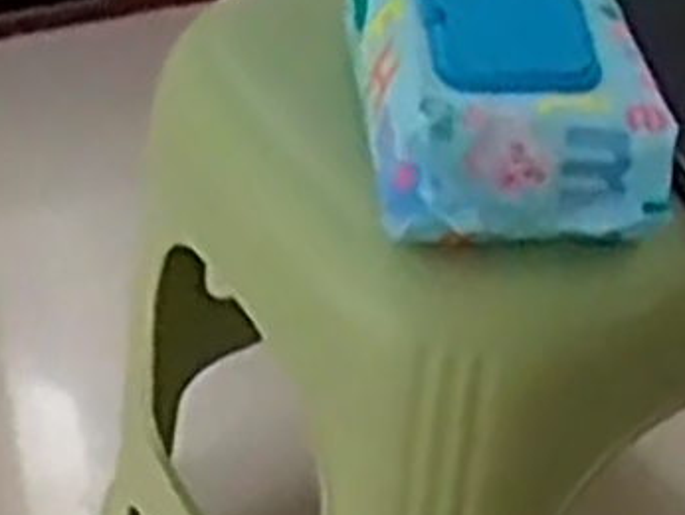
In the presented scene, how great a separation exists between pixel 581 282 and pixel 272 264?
12.6 cm

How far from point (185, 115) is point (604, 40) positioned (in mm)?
181

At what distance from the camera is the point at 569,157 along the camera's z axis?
0.542 metres

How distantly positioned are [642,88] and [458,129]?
7.9 cm

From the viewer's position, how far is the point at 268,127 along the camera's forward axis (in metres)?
0.657

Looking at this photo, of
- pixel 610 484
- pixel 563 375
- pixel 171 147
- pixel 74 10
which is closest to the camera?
pixel 563 375

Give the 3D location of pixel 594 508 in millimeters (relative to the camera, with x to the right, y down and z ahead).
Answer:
(149, 148, 915)

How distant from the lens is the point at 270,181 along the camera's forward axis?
62.5 centimetres

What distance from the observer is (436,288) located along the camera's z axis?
564mm

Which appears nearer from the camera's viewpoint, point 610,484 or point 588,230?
point 588,230

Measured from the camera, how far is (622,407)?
632 mm

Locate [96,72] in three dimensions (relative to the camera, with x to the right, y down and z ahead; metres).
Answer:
(-0.201, -0.151, 1.302)

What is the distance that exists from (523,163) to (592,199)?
1.11 inches

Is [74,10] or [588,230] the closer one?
[588,230]

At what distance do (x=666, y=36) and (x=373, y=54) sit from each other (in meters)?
0.207

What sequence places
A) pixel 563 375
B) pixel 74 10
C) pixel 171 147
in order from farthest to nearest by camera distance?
pixel 74 10 → pixel 171 147 → pixel 563 375

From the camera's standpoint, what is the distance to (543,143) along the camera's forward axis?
54.4 cm

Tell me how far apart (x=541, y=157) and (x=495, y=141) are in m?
0.017

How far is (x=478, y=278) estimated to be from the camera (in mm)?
569

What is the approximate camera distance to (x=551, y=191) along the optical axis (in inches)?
21.60

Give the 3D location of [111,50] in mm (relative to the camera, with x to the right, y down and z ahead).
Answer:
(-183, -164, 1267)

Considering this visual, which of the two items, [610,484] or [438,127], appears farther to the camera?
[610,484]

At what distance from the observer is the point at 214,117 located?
0.656 metres
